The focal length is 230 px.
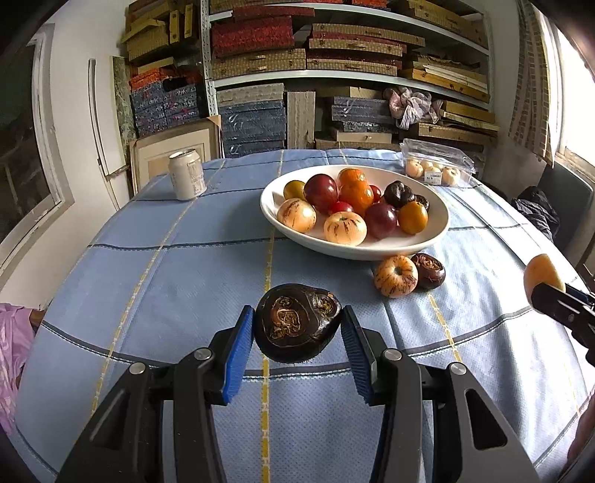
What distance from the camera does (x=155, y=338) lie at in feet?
0.556

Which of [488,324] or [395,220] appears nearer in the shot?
[488,324]

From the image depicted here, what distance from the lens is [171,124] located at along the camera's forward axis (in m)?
1.141

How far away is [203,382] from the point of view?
0.064 meters

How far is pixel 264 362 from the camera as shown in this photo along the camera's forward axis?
158 millimetres

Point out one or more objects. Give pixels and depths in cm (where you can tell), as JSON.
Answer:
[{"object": "pale drink can", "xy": [187, 175], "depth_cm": 35.9}, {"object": "white oval bowl", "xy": [428, 238]}, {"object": "striped yellow fruit", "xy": [396, 276], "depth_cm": 18.4}, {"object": "dark brown fruit", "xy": [298, 327], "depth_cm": 10.7}]

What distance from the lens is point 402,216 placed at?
25.3cm

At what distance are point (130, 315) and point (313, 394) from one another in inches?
7.74

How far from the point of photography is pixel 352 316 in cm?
10.7

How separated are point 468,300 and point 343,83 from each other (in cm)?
140.4

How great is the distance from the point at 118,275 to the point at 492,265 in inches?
19.24

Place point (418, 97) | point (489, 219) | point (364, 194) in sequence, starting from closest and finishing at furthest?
point (364, 194) → point (489, 219) → point (418, 97)

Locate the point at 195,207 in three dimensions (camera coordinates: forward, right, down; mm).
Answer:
(361, -178, -78)

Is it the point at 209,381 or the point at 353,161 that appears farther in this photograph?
the point at 353,161

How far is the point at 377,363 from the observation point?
0.243 ft

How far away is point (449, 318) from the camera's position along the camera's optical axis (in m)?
0.174

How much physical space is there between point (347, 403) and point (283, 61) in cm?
138.4

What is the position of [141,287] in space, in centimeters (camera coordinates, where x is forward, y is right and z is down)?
(21.8, -18.3, 4.0)
